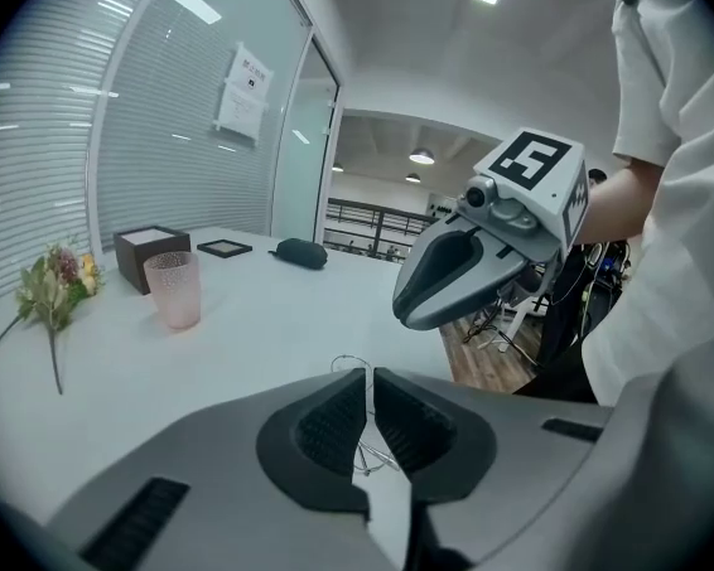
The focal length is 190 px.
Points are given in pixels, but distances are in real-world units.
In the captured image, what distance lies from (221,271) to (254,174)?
907 millimetres

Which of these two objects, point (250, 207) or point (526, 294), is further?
point (250, 207)

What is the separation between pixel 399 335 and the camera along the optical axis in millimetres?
309

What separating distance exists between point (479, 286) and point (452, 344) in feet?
4.98

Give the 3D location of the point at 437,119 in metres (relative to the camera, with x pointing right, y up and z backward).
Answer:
(0.904, 1.924, -1.641)

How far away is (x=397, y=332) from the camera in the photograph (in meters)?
0.32

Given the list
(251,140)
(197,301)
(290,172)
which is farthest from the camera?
(290,172)

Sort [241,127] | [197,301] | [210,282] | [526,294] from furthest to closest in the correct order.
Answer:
[241,127]
[210,282]
[197,301]
[526,294]

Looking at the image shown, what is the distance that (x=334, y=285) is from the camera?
446 mm

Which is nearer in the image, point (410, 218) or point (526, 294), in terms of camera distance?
point (526, 294)

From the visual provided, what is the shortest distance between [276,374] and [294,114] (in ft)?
5.76

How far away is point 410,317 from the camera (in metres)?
0.14

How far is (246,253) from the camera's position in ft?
1.79

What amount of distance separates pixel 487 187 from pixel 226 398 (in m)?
0.31

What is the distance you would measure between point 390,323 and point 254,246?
0.55m

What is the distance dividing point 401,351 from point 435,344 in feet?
0.22

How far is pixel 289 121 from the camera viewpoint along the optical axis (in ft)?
3.50

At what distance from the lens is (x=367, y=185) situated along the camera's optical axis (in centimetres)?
410.2

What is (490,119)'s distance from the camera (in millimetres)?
1463

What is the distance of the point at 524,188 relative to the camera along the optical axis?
0.322ft

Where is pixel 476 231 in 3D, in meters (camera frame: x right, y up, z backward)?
(0.104, 0.047, -0.145)

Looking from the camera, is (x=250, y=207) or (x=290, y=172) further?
(x=290, y=172)

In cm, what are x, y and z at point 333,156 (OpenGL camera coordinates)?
(-28.4, 148.1, -193.1)
